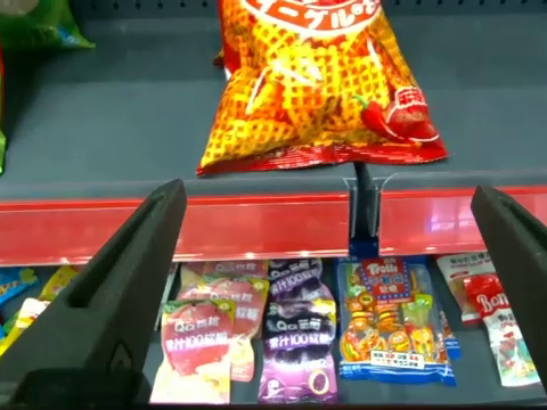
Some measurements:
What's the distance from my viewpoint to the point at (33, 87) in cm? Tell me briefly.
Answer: Relative to the camera, the point at (33, 87) sits at a depth of 31.4 cm.
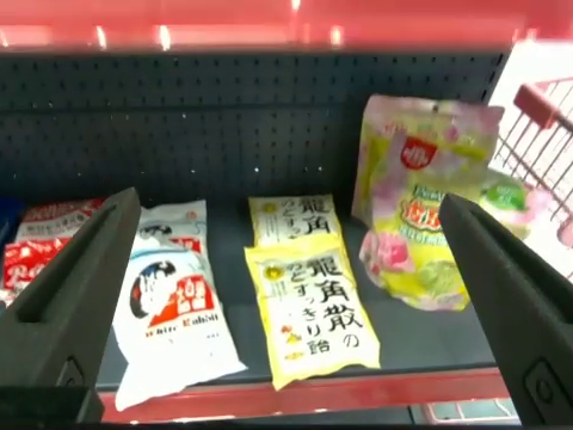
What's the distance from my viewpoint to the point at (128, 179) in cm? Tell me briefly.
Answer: Relative to the camera, the point at (128, 179) sits at a depth of 53.1 cm.
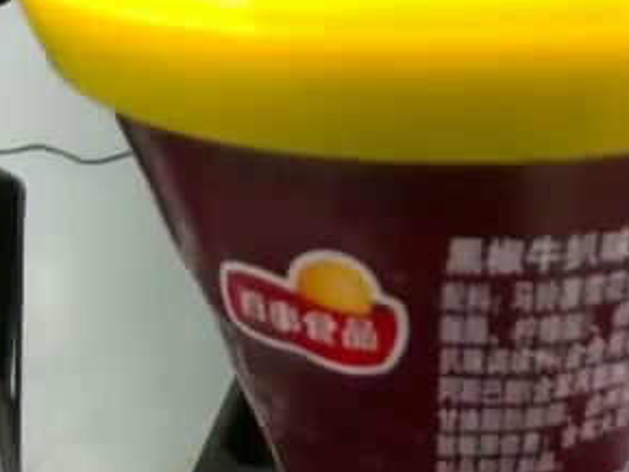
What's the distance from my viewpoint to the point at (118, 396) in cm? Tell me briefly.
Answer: Relative to the camera, the point at (118, 396) sits at a depth of 103.2 cm.
